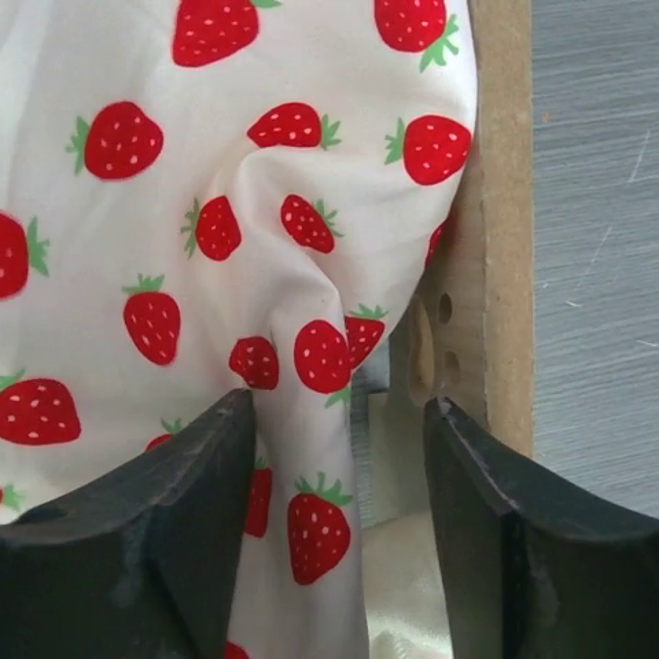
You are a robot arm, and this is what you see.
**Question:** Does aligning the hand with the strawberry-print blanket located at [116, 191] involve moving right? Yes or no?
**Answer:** No.

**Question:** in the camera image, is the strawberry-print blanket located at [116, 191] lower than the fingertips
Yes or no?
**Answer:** No.

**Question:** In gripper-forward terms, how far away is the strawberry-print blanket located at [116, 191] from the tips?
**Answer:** The approach depth from the fingertips to the strawberry-print blanket located at [116, 191] is about 1.4 inches.

